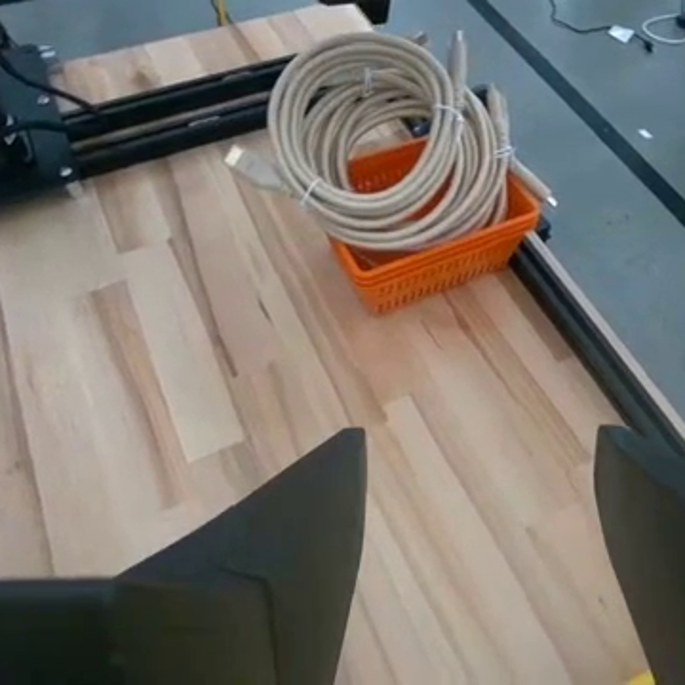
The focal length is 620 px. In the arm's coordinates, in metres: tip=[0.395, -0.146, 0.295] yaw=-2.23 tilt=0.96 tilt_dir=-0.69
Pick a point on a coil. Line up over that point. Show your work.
Coil: pixel (387, 115)
Going straight down, the gripper lands at: (427, 670)
Offset right in the picture ≈ -0.037 m
Offset up in the picture ≈ 0.366 m
Picture right, in the arm's axes = (cos(yaw), sin(yaw)) = (cos(-2.23), sin(-2.23)) = (-0.612, -0.790)
Picture up, in the arm's axes = (-sin(yaw), cos(yaw)) = (0.790, -0.612)
Move = offset right * picture right + offset up * picture up = -0.037 * (-0.612, -0.790) + 0.366 * (0.790, -0.612) = (0.312, -0.195) m
New position = tip + move = (0.395, -0.146) + (0.312, -0.195) = (0.707, -0.341) m
Distance to move = sqrt(0.312^2 + (-0.195)^2) = 0.368 m
Lined up to begin with (within 0.02 m)? 0.368 >= 0.02, so no
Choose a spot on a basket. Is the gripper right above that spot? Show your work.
Basket: pixel (434, 257)
Going straight down, the gripper lands at: (427, 670)
Offset right in the picture ≈ 0.002 m
Offset up in the picture ≈ 0.259 m
Picture right, in the arm's axes = (cos(yaw), sin(yaw)) = (cos(-2.23), sin(-2.23)) = (-0.612, -0.790)
Picture up, in the arm's axes = (-sin(yaw), cos(yaw)) = (0.790, -0.612)
Move = offset right * picture right + offset up * picture up = 0.002 * (-0.612, -0.790) + 0.259 * (0.790, -0.612) = (0.203, -0.160) m
New position = tip + move = (0.395, -0.146) + (0.203, -0.160) = (0.598, -0.306) m
Distance to move = sqrt(0.203^2 + (-0.160)^2) = 0.258 m
Lined up (within 0.02 m)? 0.258 >= 0.02, so no
